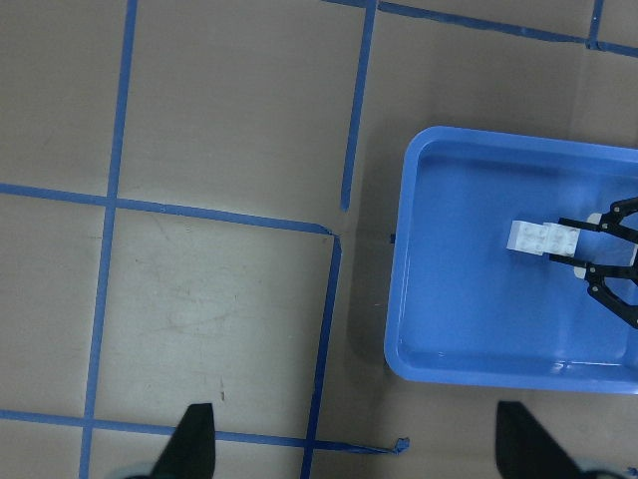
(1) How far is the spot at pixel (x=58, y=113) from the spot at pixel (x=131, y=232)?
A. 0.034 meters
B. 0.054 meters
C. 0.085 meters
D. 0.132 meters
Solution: D
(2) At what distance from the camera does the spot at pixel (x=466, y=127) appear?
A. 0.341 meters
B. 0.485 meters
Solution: B
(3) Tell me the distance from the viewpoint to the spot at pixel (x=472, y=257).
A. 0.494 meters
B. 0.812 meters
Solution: A
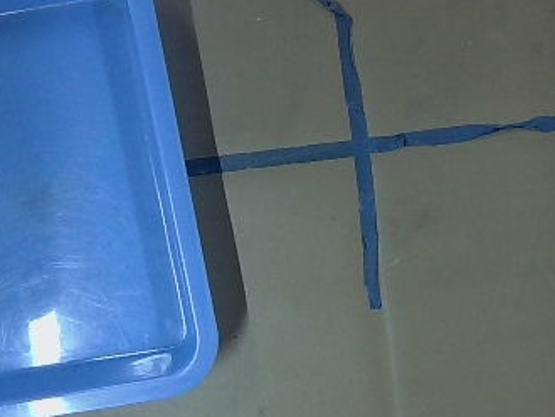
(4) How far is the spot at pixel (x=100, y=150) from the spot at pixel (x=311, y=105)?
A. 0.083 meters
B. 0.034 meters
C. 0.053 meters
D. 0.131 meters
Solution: D
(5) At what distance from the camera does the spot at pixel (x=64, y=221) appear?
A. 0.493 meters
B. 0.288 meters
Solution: A
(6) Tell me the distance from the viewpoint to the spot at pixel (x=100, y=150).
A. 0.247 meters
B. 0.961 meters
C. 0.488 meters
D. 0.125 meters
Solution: C
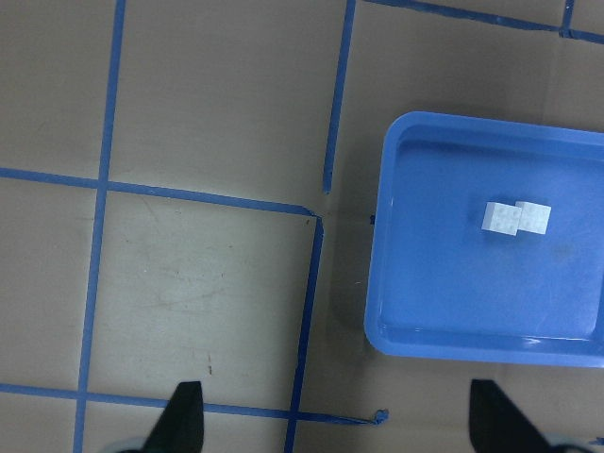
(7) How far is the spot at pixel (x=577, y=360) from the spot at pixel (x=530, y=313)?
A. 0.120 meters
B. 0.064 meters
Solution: B
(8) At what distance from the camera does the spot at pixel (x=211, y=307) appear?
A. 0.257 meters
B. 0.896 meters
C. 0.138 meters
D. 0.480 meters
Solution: D
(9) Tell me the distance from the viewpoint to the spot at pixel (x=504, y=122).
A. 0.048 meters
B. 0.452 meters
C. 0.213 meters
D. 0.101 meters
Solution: B
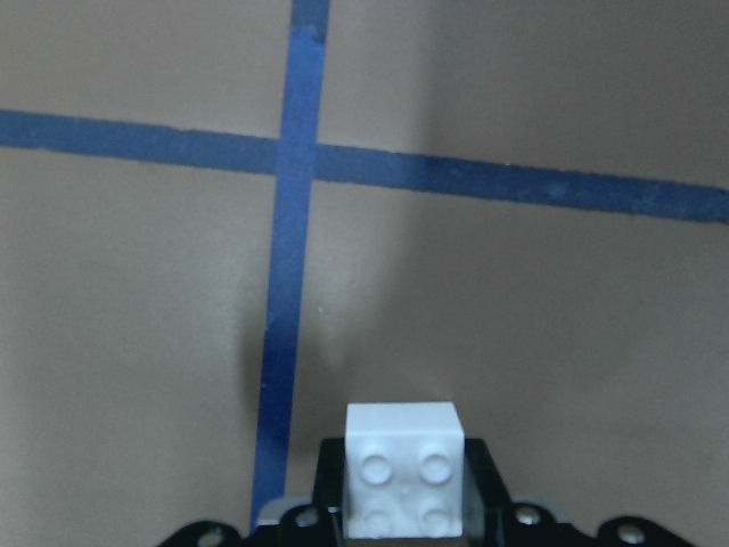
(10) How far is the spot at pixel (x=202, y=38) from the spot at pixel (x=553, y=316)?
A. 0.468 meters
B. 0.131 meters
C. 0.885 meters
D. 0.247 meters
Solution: B
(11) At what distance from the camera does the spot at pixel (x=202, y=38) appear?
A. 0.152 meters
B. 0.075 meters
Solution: A
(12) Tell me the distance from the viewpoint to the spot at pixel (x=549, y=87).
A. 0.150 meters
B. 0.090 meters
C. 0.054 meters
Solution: A
